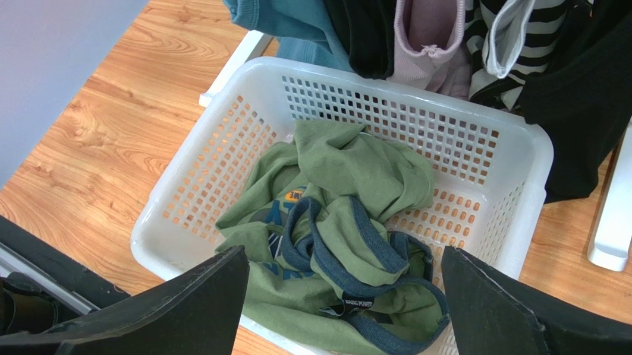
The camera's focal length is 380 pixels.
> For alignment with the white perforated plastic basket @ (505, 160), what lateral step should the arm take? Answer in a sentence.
The left/right gap between the gripper fingers and the white perforated plastic basket @ (505, 160) measures 15.4 cm to the right.
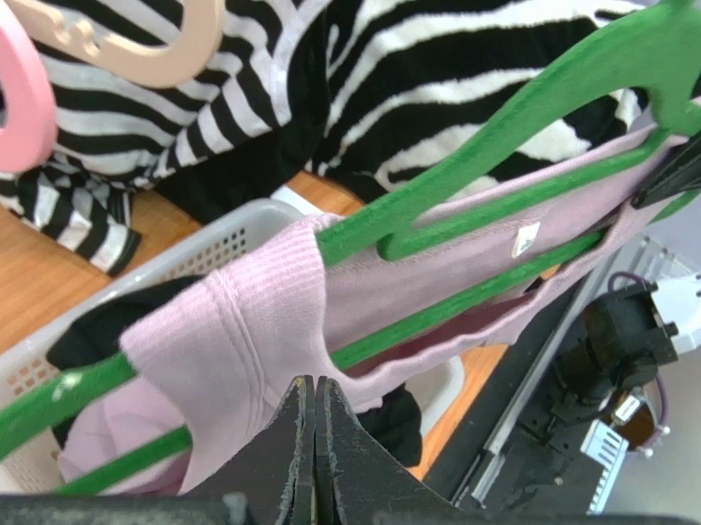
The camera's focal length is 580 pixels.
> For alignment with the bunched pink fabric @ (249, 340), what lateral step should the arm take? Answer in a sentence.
The left/right gap between the gripper fingers and the bunched pink fabric @ (249, 340) measures 1.6 cm to the left.
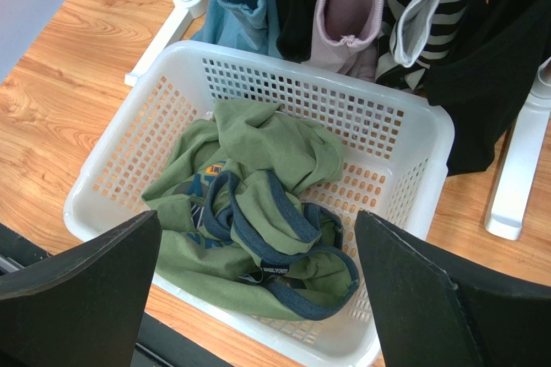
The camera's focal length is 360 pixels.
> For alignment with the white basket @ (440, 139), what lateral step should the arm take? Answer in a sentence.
The left/right gap between the gripper fingers and the white basket @ (440, 139) measures 16.7 cm to the right.
